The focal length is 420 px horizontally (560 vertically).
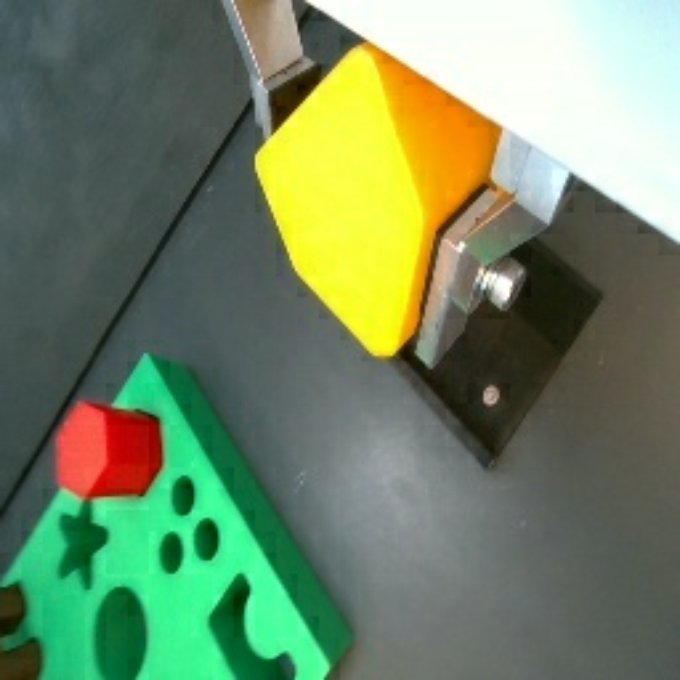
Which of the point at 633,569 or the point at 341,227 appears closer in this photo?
the point at 341,227

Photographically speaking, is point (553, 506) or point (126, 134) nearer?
point (553, 506)

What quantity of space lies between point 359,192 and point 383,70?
0.026m

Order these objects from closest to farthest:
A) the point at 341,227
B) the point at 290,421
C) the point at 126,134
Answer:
the point at 341,227, the point at 290,421, the point at 126,134

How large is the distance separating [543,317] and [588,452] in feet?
0.235

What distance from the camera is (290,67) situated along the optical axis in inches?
5.82

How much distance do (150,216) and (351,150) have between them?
0.349 metres

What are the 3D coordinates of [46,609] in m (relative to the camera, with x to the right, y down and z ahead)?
(-0.234, 0.164, 0.337)

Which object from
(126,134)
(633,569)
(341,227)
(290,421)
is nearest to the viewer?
(341,227)

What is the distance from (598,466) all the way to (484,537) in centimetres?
8.0

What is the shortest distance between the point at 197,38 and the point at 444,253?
362mm

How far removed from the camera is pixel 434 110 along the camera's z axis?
0.350ft

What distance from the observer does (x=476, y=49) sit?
2.81 inches

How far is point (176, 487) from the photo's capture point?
317 mm

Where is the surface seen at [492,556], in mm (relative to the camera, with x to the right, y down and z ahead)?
(108, 107, 277)

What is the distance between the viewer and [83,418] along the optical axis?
28.8cm

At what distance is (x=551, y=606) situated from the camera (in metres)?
0.261

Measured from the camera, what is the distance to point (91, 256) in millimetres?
400

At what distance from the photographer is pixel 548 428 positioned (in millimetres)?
277

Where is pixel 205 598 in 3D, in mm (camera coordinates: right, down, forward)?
(-88, 135, 289)

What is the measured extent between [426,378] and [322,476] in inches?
3.90

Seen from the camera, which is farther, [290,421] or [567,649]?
[290,421]

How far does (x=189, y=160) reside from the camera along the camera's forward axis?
0.402 m
